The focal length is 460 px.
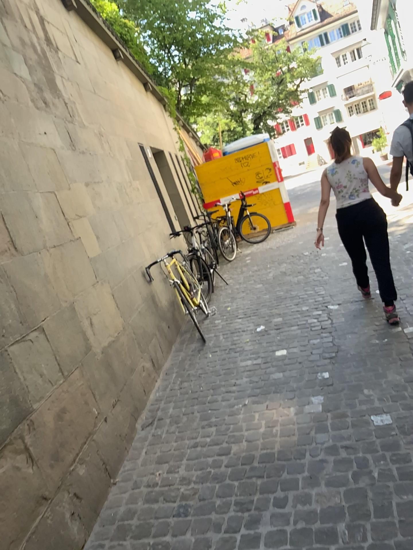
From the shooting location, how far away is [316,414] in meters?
2.73

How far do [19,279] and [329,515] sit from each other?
1.81 metres

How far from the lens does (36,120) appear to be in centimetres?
319

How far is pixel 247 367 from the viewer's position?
3701 millimetres

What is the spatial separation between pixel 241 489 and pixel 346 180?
2624mm

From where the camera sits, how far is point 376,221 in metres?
3.79

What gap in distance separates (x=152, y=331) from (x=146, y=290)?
437 millimetres

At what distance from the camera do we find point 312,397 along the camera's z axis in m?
2.94

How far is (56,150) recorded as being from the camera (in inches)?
133

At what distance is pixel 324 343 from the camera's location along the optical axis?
148 inches

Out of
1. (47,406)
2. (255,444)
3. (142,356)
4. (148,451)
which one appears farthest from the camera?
(142,356)

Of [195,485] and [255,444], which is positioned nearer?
[195,485]

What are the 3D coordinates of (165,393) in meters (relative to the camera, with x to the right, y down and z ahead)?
(-0.33, 0.94, 3.61)

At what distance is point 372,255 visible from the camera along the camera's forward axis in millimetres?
3854

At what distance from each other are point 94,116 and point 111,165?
618 mm

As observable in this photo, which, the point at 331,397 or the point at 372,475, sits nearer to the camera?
the point at 372,475

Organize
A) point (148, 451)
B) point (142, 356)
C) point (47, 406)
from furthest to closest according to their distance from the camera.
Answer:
point (142, 356), point (148, 451), point (47, 406)

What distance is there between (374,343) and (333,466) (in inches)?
58.5

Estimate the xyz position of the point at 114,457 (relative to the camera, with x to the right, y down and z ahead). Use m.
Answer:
(-0.55, 1.08, 2.70)

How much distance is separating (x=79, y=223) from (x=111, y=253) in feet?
1.74

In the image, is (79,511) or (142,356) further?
(142,356)

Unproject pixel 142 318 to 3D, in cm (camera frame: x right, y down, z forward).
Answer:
(-58, 39, 407)

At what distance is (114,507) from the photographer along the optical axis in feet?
7.77
